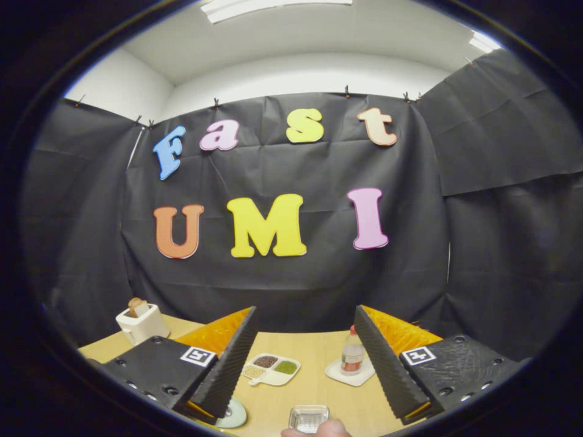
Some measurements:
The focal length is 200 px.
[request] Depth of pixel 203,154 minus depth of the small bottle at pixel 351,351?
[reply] 52.8 centimeters
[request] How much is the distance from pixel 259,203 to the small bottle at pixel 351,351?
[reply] 71.0 centimeters
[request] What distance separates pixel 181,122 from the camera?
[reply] 89.6 centimeters
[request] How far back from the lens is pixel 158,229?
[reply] 84.7 centimeters
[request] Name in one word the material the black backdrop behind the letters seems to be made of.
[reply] Fabric
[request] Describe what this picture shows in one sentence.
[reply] A wide-angle view past two black and orange gripper jaws shows a table with a bottle, a divided dish and other items, in front of a black curtain with colourful letters spelling "Fast UMI".
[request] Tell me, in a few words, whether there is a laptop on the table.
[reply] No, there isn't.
